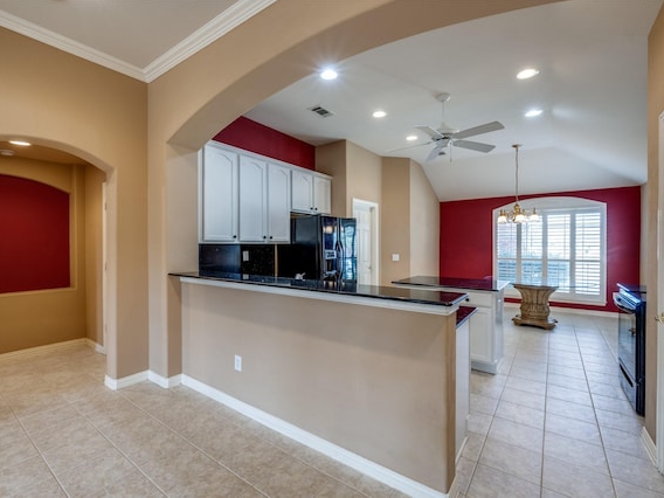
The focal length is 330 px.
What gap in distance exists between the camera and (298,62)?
2162 millimetres

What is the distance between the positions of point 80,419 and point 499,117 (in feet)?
18.4

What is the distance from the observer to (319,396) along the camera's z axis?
2.22 meters

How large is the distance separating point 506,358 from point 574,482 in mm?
2280

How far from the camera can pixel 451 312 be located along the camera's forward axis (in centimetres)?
177

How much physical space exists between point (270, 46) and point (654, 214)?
271 cm

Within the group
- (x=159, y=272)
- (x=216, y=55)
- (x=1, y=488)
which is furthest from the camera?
(x=159, y=272)

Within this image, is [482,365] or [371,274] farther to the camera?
[371,274]

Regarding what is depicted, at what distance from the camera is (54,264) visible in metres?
4.36

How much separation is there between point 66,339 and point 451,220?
778 cm

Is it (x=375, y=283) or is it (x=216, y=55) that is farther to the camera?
(x=375, y=283)

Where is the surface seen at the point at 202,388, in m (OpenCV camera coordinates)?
(-1.21, 1.30, 3.03)

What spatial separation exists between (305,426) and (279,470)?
33cm

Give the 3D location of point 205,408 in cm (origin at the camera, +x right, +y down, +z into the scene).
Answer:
(-108, 135, 275)

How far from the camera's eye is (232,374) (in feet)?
9.13

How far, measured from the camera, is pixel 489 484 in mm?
1954

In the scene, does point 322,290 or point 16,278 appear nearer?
point 322,290

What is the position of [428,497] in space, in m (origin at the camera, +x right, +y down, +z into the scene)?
(0.52, 1.34, 1.80)

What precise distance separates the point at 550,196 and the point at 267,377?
23.7 ft

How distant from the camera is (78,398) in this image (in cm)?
288

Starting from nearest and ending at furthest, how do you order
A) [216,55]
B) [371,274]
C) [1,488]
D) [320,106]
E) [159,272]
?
[1,488] → [216,55] → [159,272] → [320,106] → [371,274]

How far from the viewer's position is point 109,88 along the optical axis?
3.00 meters

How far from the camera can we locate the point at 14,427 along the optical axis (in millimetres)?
2392
